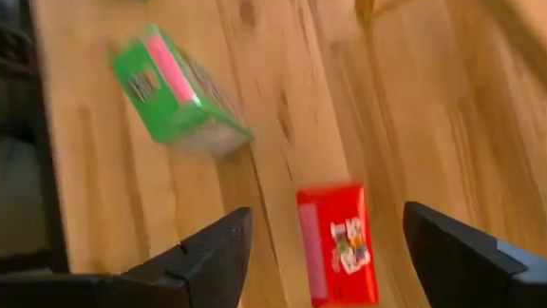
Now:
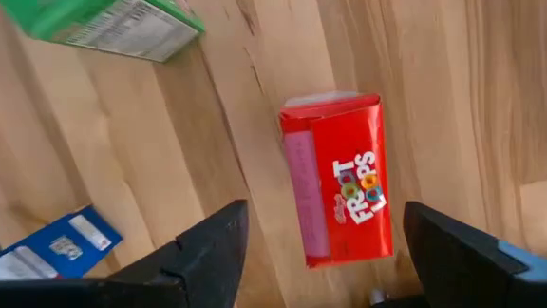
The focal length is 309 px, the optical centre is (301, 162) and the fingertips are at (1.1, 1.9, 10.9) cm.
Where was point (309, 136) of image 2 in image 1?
[314, 206]
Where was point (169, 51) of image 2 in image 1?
[227, 151]
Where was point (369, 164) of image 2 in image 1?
[357, 228]
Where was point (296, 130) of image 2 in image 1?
[306, 202]
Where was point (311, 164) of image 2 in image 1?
[316, 226]
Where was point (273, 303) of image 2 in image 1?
out of view
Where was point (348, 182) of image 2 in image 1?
[341, 240]
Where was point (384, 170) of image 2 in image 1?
[368, 233]
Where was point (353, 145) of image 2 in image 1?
[344, 213]
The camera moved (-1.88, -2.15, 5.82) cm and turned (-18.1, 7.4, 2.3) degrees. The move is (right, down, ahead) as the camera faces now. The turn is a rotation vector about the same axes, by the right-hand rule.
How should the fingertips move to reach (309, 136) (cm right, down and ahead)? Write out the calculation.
In image 1: (314, 206)
Lens distortion: small
Without the rotation = (314, 206) rotated by (18.1, -7.4, -2.3) degrees = (273, 108)
Disparity in x = 273 − 309 = -36 px
Pixels from centre = 273 − 301 = -28 px
Depth = (focal length × move right − pixels from centre × move ahead) ÷ disparity = (309 × (-1.88) − (-28) × 5.82) ÷ (-36) = (-580.92 − (-162.96)) ÷ (-36) = -417.96 ÷ (-36) = 11.6 cm
Right of the camera = (x − centre x) × depth ÷ focal length = (309 − 301) × 11.6 ÷ 309 = 0.3 cm
Down from the camera = (y − centre y) × depth ÷ focal length = (136 − 162) × 11.6 ÷ 309 = -1.0 cm
Offset = (right, down, depth) − fingertips = (0.3, -1.0, 11.6) − (1.1, 1.9, 10.9) = (-0.8, -2.9, 0.7) cm
Between the fingers? no
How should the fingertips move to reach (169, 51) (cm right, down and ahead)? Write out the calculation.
In image 1: (227, 151)
Lens distortion: small
Without the rotation = (227, 151) rotated by (18.1, -7.4, -2.3) degrees = (174, 50)
Disparity in x = 174 − 169 = 5 px, too small to triangulate
Estimated depth ≈ 21.6 cm
Right of the camera = (x − centre x) × depth ÷ focal length = (169 − 301) × 21.6 ÷ 309 = -9.2 cm
Down from the camera = (y − centre y) × depth ÷ focal length = (51 − 162) × 21.6 ÷ 309 = -7.8 cm
Offset = (right, down, depth) − fingertips = (-9.2, -7.8, 21.6) − (1.1, 1.9, 10.9) = (-10.3, -9.7, 10.7) cm
Between the fingers? no
